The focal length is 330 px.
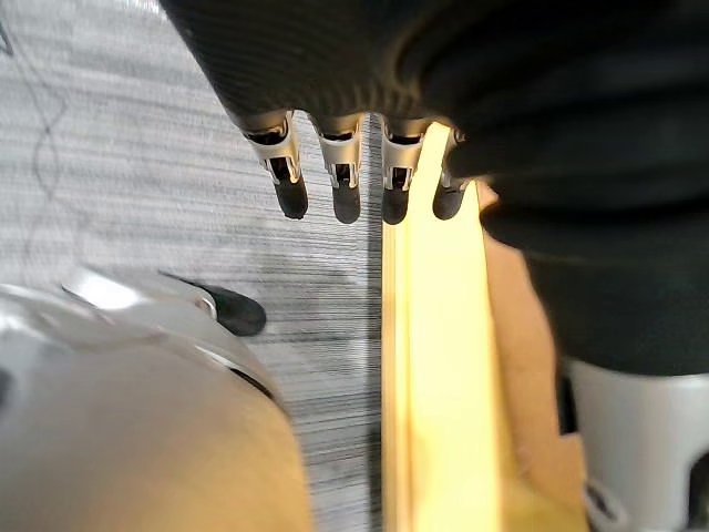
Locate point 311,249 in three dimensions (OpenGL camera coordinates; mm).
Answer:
(-92, 46, -572)

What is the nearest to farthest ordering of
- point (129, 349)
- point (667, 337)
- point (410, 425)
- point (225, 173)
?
point (667, 337)
point (129, 349)
point (410, 425)
point (225, 173)

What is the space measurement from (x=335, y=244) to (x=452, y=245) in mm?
211

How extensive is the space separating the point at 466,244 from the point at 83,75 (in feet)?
1.960

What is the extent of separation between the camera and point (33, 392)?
0.088 m

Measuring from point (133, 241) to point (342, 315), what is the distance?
1.079ft

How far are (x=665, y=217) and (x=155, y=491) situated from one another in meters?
0.143

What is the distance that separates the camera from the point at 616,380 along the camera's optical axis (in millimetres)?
69

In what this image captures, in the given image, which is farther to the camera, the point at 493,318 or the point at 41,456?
the point at 493,318

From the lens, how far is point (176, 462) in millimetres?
115

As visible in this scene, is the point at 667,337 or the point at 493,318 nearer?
the point at 667,337

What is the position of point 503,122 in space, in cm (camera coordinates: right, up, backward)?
(2.5, 2.8, -6.1)

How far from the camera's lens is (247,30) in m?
0.060

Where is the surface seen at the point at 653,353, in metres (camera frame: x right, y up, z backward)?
(0.053, -0.014, -0.062)

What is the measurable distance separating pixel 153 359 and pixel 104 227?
0.447 meters

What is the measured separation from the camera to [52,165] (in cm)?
44.1

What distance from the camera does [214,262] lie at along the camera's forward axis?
1.667 ft

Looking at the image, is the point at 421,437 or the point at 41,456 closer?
the point at 41,456

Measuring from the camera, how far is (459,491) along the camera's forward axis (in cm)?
42.6

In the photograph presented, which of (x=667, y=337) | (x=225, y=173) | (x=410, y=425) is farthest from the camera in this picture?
(x=225, y=173)

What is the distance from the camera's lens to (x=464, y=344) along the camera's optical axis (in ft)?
1.510

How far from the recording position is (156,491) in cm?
10.3

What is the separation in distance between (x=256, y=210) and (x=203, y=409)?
1.489ft
